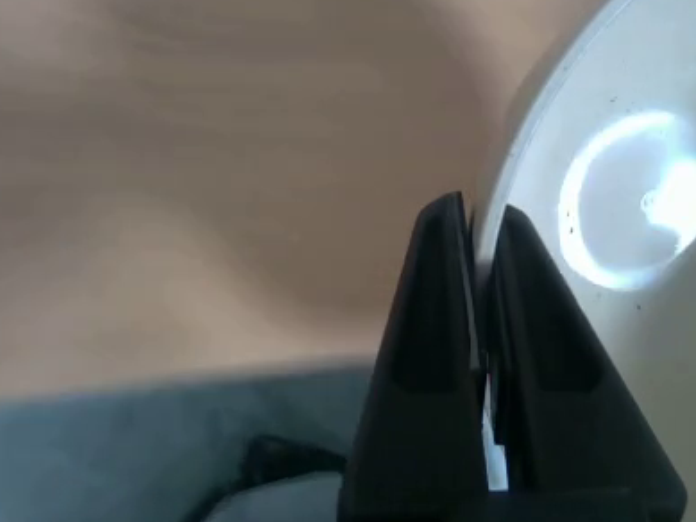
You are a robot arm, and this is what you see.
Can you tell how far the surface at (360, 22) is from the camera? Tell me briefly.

Roughly 20.0 cm.

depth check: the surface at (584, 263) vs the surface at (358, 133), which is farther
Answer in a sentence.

The surface at (358, 133) is the more distant one.

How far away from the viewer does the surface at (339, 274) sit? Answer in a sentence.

It's 19.4 cm away.

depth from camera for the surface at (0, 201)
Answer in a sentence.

That's 16.4 cm.

